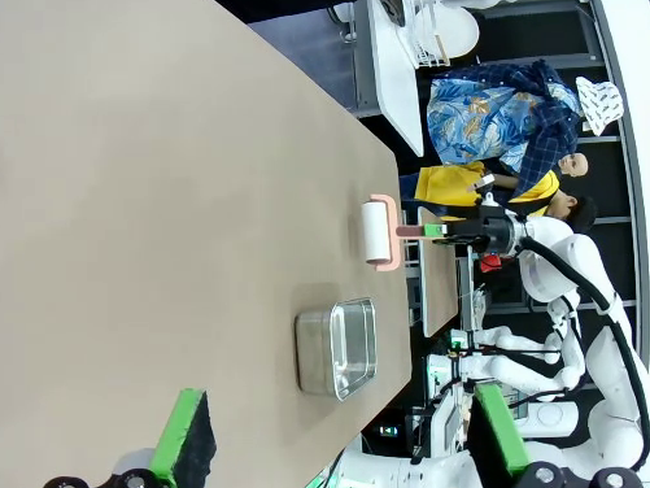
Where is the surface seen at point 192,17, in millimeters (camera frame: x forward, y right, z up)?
(433, -136, 233)

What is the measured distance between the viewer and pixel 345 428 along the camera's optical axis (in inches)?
28.19

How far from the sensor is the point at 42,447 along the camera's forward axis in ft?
0.798

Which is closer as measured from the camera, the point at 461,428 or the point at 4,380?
the point at 4,380

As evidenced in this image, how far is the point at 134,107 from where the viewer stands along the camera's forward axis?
35.8 centimetres

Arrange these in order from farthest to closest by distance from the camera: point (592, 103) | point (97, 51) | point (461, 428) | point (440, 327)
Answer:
point (461, 428)
point (440, 327)
point (592, 103)
point (97, 51)

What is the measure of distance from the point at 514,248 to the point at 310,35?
7.439ft

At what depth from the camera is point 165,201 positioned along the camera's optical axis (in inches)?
15.29

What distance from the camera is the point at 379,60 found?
122.8 cm

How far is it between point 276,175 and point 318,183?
131 mm

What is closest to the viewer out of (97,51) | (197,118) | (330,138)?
(97,51)

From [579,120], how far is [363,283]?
4.420 feet

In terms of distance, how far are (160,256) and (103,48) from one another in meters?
0.178

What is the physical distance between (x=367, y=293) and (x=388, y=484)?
18.47 inches

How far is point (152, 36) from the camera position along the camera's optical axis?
14.89 inches

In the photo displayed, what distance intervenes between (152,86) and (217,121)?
10.0 cm

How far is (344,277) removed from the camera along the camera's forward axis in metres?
0.771

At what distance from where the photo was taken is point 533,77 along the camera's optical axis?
5.388ft

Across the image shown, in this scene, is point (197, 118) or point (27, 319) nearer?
point (27, 319)

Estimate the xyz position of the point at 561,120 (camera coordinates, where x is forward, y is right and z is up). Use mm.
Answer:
(1564, 873, 470)

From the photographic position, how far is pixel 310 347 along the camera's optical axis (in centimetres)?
57.8

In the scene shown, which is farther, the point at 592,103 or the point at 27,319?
the point at 592,103

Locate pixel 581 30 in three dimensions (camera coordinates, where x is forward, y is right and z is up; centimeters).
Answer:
(430.0, 280.7, 239.6)
